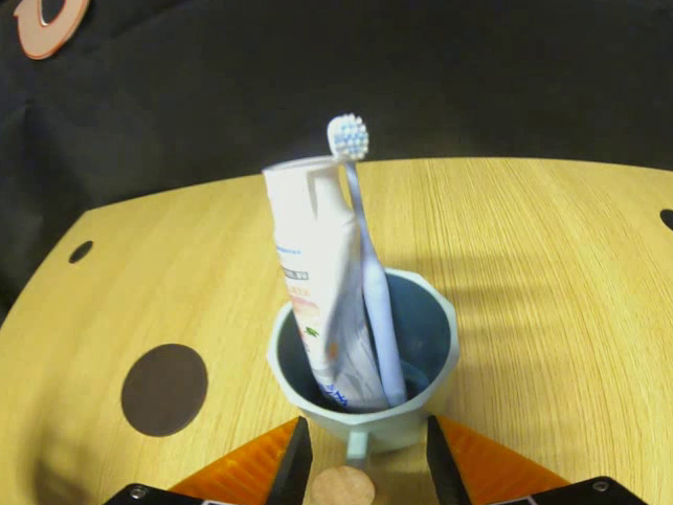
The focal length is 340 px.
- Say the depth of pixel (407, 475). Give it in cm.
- Estimated at 15.8 centimeters.
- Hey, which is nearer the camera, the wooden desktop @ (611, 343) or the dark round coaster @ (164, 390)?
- Looks like the wooden desktop.
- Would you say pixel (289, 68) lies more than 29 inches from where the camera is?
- No.
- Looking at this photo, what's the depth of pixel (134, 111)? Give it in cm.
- Maybe 41.8 centimeters.
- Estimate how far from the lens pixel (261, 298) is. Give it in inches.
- Its depth is about 11.4 inches.
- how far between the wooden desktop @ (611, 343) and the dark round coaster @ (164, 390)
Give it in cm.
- Looks like 35.2 centimeters.
